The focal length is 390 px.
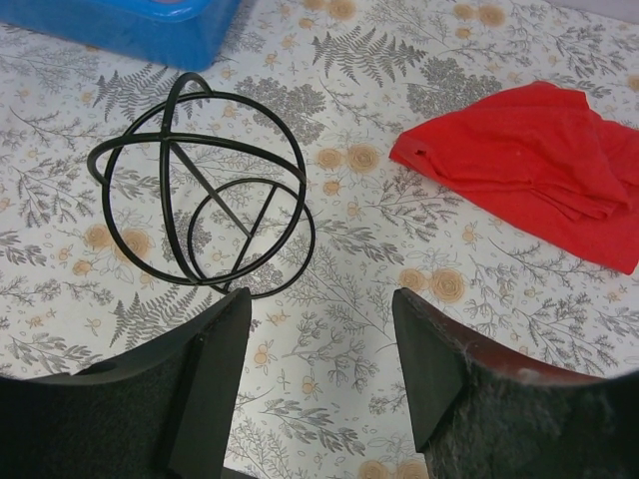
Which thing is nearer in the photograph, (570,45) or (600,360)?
(600,360)

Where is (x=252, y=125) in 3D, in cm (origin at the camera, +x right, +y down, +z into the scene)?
(-8.9, -15.0, 49.2)

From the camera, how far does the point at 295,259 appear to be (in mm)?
444

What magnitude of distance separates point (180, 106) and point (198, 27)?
105 millimetres

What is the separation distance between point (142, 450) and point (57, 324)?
43.4cm

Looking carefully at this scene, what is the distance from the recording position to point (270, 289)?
0.433 meters

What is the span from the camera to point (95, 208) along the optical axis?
452 millimetres

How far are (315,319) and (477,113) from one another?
309mm

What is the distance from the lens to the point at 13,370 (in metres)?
0.399

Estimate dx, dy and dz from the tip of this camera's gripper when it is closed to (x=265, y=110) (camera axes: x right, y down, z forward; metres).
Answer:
(-0.042, -0.118, 0.140)

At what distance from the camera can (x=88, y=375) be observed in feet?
0.218

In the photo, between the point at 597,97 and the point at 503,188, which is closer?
the point at 503,188

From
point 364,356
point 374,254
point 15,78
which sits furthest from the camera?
point 15,78

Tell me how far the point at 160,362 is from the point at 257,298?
356mm

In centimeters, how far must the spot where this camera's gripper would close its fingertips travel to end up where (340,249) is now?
30.0

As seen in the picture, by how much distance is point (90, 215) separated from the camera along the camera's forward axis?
0.449 metres

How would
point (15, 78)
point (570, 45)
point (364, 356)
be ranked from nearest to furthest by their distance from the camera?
point (364, 356) < point (15, 78) < point (570, 45)

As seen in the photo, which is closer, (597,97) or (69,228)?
(69,228)

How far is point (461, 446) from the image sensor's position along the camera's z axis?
0.076m

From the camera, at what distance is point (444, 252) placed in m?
0.453

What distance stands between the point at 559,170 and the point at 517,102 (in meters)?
0.095

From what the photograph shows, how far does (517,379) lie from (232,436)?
392 millimetres

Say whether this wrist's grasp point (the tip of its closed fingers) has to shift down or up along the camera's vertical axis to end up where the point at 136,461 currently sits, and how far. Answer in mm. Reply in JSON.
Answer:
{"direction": "down", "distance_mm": 18}

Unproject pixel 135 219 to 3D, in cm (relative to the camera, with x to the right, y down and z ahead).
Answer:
(-21.7, -2.9, 45.0)

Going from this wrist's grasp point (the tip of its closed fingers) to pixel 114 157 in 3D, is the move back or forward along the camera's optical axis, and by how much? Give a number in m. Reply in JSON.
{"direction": "forward", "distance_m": 0.131}

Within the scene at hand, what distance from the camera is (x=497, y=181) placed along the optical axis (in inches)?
18.06

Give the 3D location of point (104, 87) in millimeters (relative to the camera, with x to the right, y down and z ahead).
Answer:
(-282, -203, 499)
